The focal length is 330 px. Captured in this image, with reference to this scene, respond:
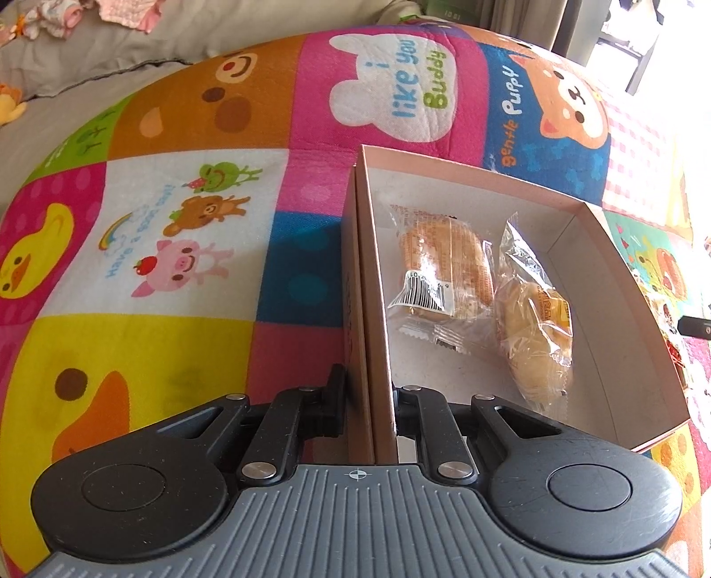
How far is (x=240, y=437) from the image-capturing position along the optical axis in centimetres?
7.7

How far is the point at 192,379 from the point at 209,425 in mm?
93

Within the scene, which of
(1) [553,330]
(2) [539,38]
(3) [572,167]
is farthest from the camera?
(2) [539,38]

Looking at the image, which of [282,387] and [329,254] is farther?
[329,254]

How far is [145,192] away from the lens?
0.861 ft

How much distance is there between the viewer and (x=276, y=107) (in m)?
0.273

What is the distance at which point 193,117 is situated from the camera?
10.21 inches

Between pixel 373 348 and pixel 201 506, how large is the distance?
76mm

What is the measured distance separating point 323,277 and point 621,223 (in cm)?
42.3

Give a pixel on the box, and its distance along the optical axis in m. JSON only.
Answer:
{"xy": [618, 267], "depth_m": 0.182}

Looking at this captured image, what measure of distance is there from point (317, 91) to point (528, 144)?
0.236 metres

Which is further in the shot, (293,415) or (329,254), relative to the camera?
(329,254)

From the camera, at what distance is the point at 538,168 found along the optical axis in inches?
12.73

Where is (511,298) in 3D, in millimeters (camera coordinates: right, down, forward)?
(80, 2, 161)

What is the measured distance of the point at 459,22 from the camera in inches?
25.60

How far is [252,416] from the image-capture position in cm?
8.4

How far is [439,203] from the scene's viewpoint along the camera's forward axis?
0.728 ft

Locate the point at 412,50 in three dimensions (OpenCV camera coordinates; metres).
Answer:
(0.057, -0.257, 0.278)
